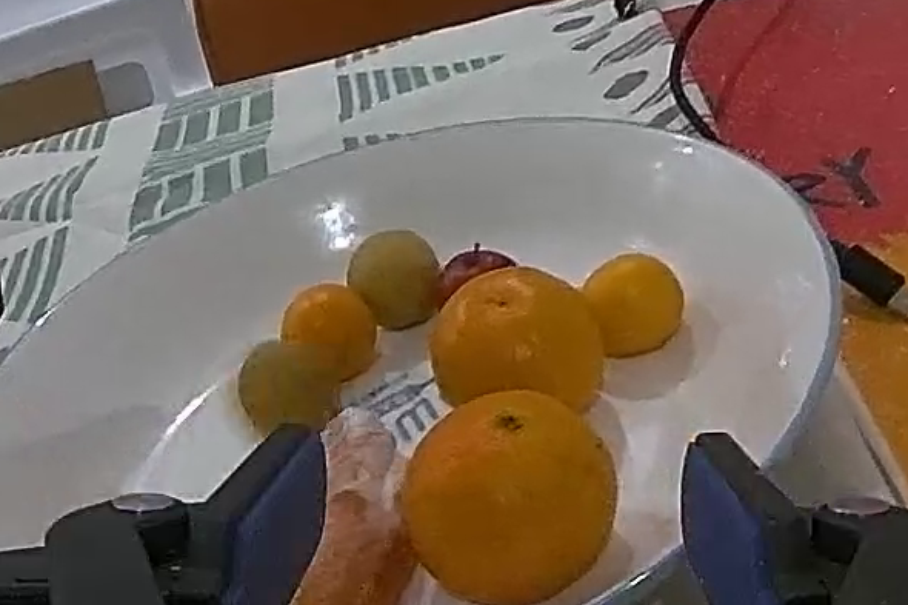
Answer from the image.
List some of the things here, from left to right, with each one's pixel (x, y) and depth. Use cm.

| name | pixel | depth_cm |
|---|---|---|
| green fruit | [280, 382] | 26.9 |
| orange fruit | [333, 319] | 29.2 |
| green fruit | [396, 273] | 30.6 |
| orange fruit | [513, 328] | 24.8 |
| orange fruit | [636, 302] | 26.6 |

